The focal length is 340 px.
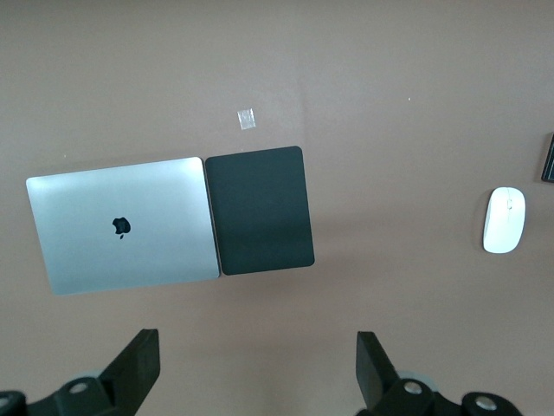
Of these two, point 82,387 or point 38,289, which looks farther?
point 38,289

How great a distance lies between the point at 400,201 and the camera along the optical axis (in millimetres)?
567

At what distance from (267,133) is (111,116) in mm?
261

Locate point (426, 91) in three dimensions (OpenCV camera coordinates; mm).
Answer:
(237, -194, 538)

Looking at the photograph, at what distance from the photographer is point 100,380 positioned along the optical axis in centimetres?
11.5

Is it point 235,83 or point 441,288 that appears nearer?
point 235,83

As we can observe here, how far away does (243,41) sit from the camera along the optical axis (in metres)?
0.53

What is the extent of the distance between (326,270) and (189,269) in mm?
239

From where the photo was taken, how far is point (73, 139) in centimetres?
55.9

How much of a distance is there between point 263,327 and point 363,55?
19.37 inches

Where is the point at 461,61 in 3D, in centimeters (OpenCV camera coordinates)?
(29.0, -24.0, 52.9)

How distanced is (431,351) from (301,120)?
0.47m

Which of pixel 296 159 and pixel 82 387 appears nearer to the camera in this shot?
pixel 82 387

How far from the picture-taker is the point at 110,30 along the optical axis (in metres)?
0.53

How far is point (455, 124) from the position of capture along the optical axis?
1.790ft

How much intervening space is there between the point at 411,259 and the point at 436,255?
44 mm

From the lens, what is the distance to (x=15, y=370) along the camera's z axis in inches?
24.78

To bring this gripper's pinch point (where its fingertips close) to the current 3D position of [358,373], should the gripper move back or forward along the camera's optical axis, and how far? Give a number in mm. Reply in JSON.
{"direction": "back", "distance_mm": 21}

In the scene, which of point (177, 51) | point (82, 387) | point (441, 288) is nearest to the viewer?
point (82, 387)

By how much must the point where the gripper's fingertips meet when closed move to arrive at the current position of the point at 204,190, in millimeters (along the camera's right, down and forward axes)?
(-114, -98, 394)

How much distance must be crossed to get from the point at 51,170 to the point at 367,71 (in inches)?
21.76

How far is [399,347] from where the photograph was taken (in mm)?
610

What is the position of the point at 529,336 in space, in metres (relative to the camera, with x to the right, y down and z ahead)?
(0.452, 0.226, 0.603)

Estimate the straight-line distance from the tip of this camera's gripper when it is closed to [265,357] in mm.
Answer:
498

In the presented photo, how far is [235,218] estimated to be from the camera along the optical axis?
57.5 cm

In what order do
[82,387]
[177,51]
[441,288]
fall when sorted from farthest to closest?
[441,288] > [177,51] > [82,387]

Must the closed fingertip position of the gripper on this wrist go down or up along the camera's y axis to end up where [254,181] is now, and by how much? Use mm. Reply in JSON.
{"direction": "up", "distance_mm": 113}
